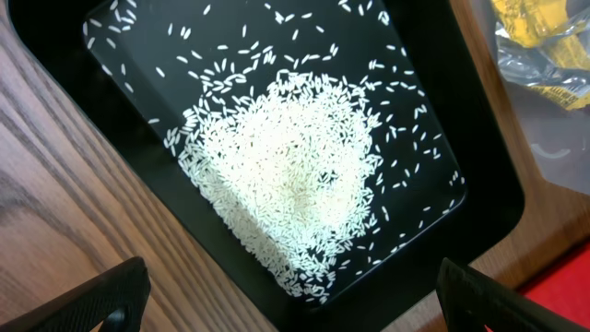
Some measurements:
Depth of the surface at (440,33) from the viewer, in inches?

roughly 6.9in

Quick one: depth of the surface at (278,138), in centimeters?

roughly 19.5cm

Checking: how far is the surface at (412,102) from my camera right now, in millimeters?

roughly 211mm

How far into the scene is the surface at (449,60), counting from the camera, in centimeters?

roughly 18.1cm

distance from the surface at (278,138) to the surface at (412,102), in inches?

roughly 3.9in

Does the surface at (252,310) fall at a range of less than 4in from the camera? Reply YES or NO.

NO

